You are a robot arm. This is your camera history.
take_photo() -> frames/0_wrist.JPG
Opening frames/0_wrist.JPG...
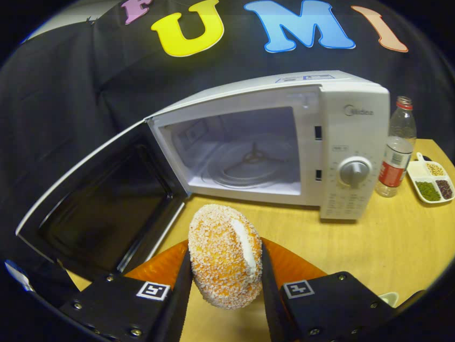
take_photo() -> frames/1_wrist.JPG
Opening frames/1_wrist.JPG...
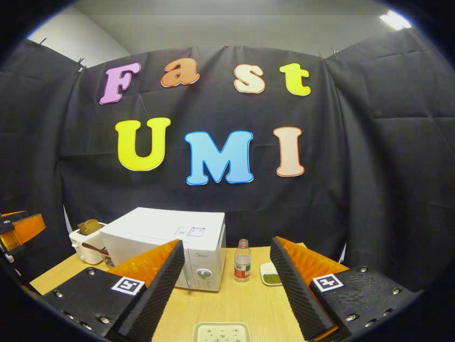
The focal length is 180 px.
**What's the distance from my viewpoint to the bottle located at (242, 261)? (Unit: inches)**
19.6 in.

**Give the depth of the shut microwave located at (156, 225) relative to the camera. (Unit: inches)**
20.7 in.

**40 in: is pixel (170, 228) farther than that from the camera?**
Nope.

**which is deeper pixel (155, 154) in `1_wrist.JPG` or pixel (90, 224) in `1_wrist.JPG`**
Pixel (155, 154) in `1_wrist.JPG`.

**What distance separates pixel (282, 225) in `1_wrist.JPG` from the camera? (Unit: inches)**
35.6 in.

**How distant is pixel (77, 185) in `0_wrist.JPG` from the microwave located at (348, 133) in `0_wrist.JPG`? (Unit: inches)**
13.8 in.

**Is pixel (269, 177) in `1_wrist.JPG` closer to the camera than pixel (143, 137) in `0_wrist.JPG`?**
Nope.

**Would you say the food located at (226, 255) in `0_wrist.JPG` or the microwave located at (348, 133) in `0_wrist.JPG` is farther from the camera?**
The microwave.

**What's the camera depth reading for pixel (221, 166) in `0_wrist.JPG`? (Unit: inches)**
16.5 in.

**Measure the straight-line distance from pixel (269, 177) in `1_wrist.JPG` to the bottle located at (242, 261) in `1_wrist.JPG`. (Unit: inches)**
20.7 in.

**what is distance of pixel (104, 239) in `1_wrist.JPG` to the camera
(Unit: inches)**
16.9 in.

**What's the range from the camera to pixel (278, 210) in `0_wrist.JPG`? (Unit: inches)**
12.8 in.

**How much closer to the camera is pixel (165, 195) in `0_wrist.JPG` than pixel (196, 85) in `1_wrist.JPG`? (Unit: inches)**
19.2 in.

